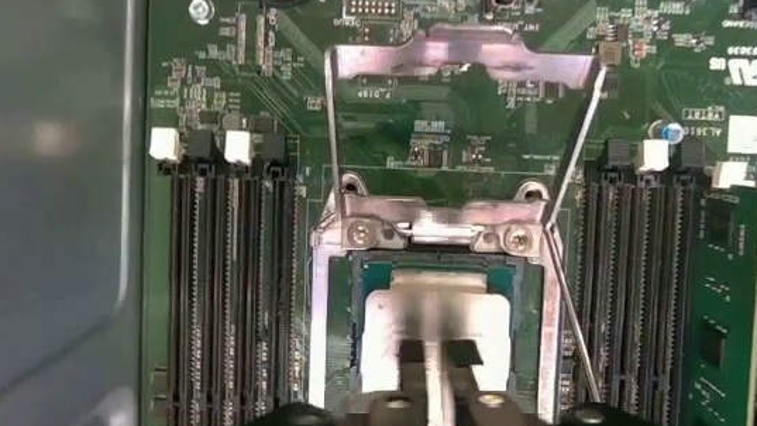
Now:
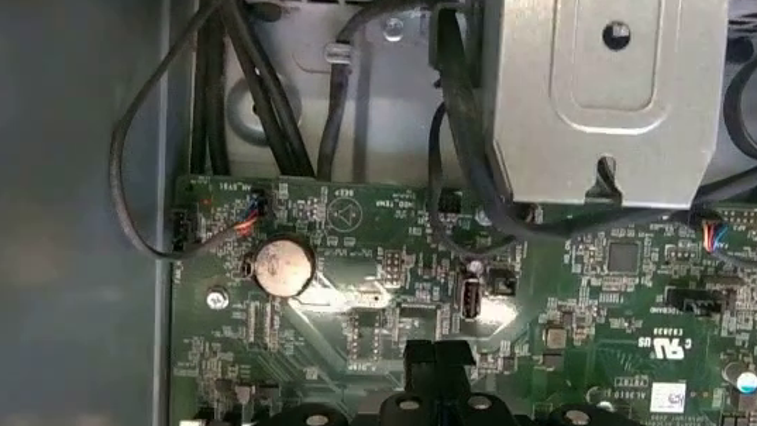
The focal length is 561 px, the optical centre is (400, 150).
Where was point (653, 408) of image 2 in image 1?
[731, 148]
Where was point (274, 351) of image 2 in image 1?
[268, 76]
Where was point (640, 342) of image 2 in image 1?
[712, 63]
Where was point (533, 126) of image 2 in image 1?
out of view
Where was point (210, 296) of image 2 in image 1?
[193, 7]
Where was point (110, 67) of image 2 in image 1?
out of view
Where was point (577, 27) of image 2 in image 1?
out of view
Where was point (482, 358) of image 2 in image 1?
[519, 85]
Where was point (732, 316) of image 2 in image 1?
out of view
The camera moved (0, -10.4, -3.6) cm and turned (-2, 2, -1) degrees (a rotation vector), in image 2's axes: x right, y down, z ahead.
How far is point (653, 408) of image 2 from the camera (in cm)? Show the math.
In image 1: (731, 148)
Lens distortion: small
Without the rotation = (731, 148) rotated by (2, -2, 1) degrees = (705, 134)
Disparity in y = 134 - 408 = -274 px
Pixels from centre = 134 - 150 = -16 px
Depth = (focal length * move down - pixels from centre * move ahead) / disparity = (561 * (-10.4) - (-16) * (-3.6)) / (-274) = (-5834.4 - 57.6) / (-274) = -5892 / (-274) = 21.5 cm
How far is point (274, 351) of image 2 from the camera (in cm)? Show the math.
In image 1: (268, 76)
Lens distortion: small
Without the rotation = (268, 76) rotated by (2, -2, 1) degrees = (248, 53)
Disparity in y = 53 - 351 = -298 px
Pixels from centre = 53 - 150 = -97 px
Depth = (focal length * move down - pixels from centre * move ahead) / disparity = (561 * (-10.4) - (-97) * (-3.6)) / (-298) = (-5834.4 - 349.2) / (-298) = -6183.6 / (-298) = 20.8 cm
